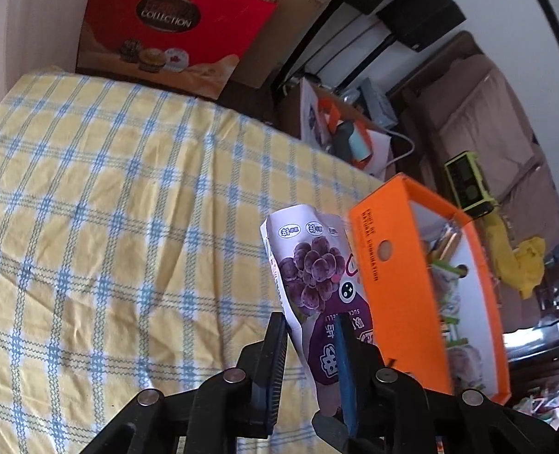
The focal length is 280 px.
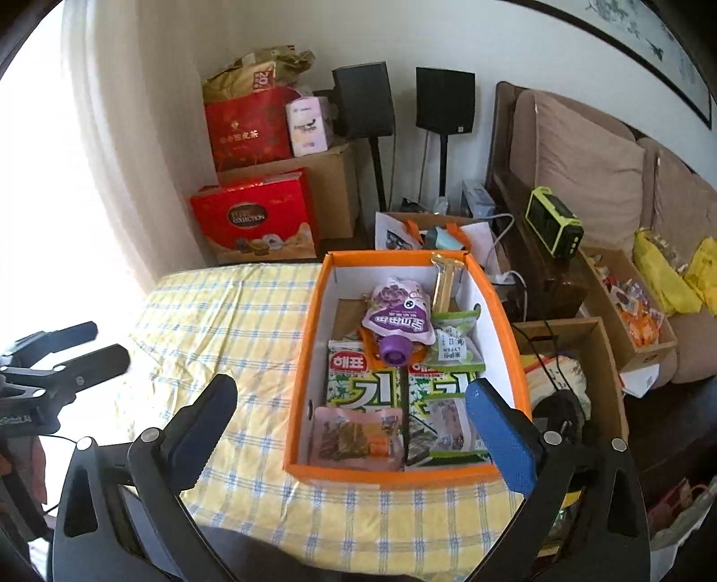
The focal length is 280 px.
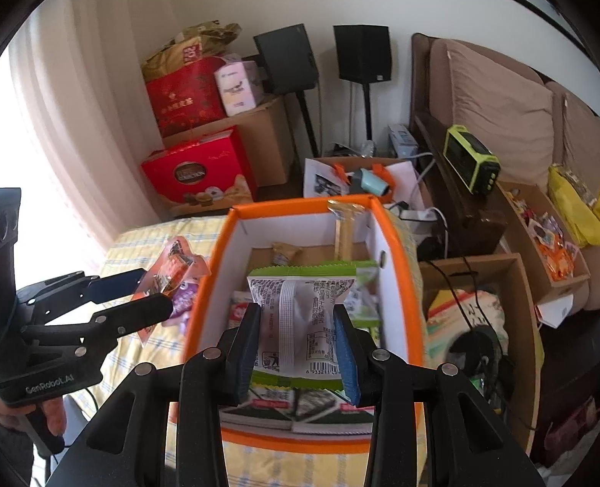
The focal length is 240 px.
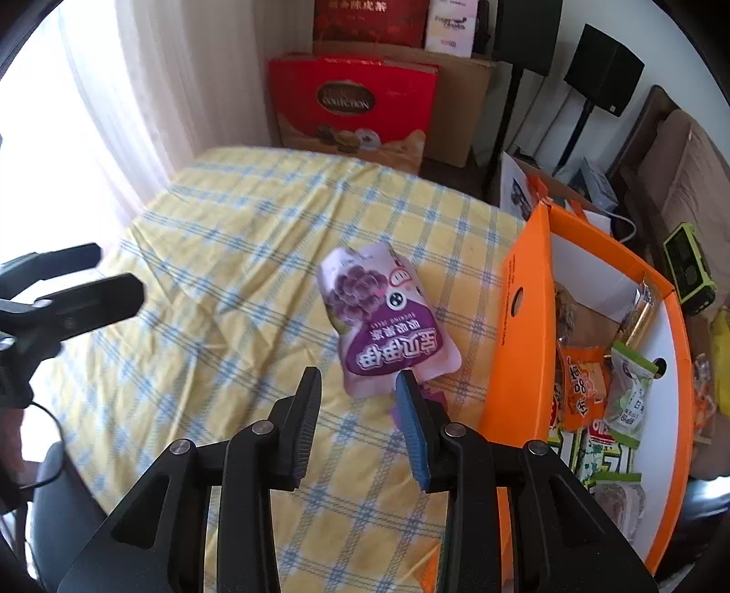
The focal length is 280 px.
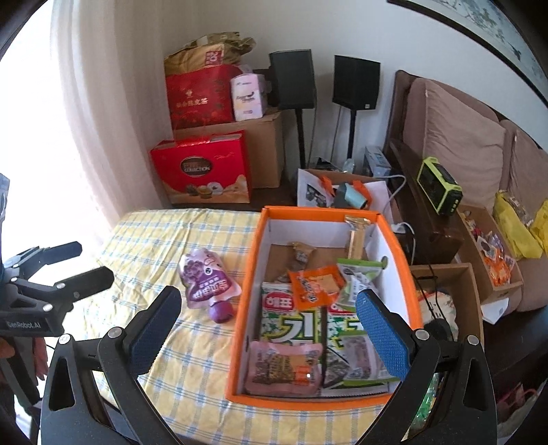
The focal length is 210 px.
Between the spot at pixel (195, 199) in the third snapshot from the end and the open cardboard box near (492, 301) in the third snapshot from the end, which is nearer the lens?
It's the open cardboard box near (492, 301) in the third snapshot from the end.
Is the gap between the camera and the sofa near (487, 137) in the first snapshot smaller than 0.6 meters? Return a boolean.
False
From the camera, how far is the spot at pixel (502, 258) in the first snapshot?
I'd estimate 0.869 meters.
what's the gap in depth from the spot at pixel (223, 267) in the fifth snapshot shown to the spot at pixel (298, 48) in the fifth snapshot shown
Around 0.361 meters, I think.
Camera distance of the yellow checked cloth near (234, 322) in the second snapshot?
Looks like 0.362 meters.
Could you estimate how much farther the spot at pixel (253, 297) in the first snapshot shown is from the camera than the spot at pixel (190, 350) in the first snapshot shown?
0.041 meters more distance.
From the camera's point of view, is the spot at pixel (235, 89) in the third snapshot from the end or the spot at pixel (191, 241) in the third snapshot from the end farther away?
My answer is the spot at pixel (235, 89) in the third snapshot from the end.
